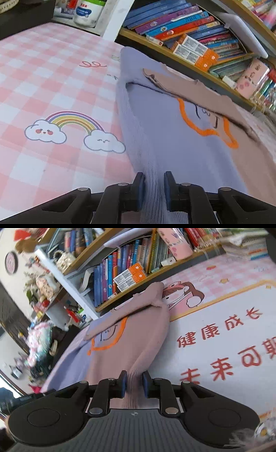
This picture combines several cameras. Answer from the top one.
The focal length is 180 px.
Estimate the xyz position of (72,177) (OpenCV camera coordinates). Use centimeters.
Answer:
(-5.5, 5.3, 13.9)

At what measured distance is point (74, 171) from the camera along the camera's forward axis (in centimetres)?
14.5

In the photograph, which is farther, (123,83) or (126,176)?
(123,83)

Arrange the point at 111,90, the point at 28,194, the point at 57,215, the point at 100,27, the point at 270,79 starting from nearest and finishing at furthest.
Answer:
1. the point at 57,215
2. the point at 28,194
3. the point at 111,90
4. the point at 100,27
5. the point at 270,79

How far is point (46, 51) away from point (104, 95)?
0.508ft

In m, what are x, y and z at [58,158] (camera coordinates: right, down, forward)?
(-0.071, 0.039, 0.147)

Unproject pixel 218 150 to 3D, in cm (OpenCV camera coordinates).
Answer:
(12.3, 5.7, 25.7)

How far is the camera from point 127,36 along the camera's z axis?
0.545 meters

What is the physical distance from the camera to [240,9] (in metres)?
0.492

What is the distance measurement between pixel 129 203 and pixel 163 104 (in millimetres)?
233

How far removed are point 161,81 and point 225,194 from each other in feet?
1.010

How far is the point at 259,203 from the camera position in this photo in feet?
0.210

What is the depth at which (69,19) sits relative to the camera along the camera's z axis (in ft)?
1.800

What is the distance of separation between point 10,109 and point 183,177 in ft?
0.655

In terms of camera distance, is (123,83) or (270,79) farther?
(270,79)

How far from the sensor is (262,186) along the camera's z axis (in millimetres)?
236

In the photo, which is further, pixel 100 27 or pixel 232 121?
pixel 100 27

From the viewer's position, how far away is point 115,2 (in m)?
0.480

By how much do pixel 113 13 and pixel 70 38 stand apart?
160 millimetres

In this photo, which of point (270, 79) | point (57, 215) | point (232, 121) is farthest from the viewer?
point (270, 79)

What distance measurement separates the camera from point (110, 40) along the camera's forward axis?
524 mm

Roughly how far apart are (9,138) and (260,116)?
2.853ft

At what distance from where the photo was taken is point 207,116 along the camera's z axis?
0.350 metres
